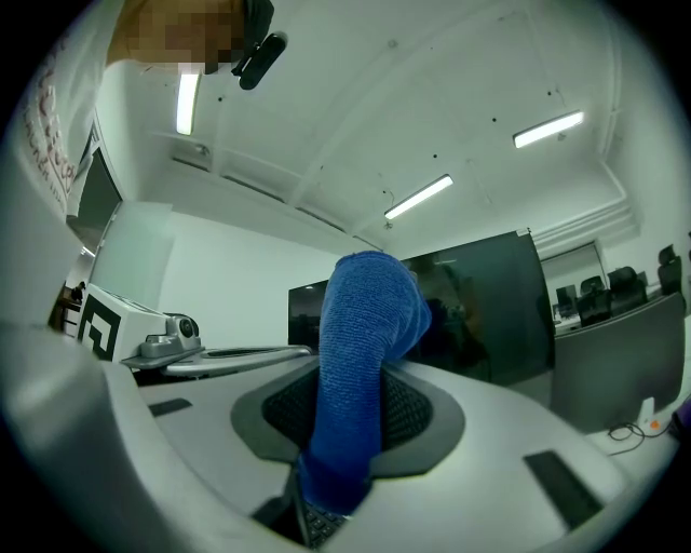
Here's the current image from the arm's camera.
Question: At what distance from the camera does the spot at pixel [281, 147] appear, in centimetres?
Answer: around 193.0 cm

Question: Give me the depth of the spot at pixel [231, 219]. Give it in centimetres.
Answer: around 206.0 cm

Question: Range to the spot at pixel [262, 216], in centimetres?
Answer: around 243.7 cm

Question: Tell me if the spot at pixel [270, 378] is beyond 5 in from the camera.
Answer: no

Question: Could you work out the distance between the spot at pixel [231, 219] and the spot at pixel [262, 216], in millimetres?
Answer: around 519 mm

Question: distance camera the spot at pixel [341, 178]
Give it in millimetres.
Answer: around 2536 mm

